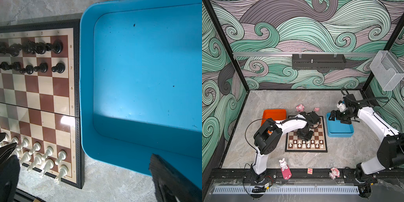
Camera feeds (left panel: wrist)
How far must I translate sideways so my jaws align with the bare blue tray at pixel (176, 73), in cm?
Right by 12.1 cm

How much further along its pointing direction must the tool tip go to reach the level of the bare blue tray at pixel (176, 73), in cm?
9.8 cm

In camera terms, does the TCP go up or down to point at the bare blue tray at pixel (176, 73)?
Up

